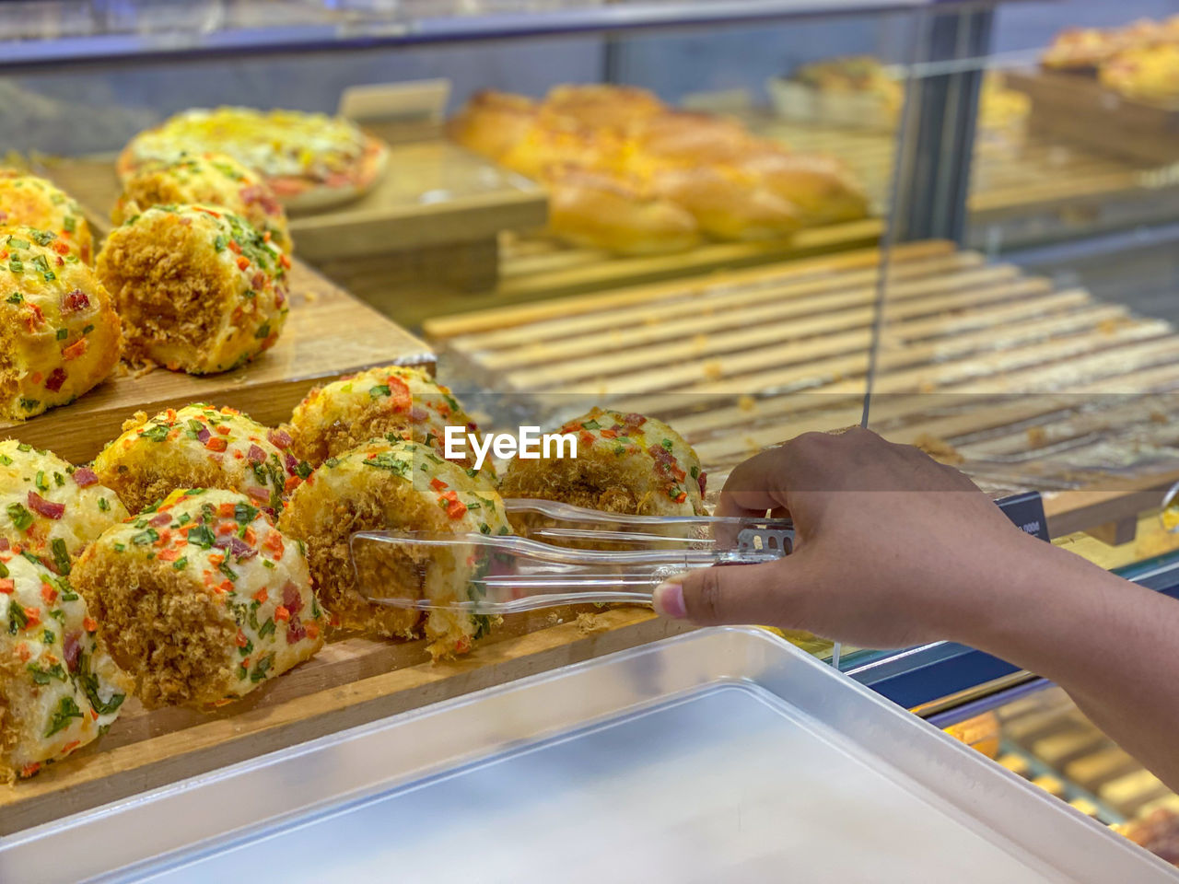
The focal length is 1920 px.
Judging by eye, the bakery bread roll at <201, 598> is 23in from the camera.
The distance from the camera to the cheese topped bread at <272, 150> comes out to 48in.
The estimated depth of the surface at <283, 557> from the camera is 24in.
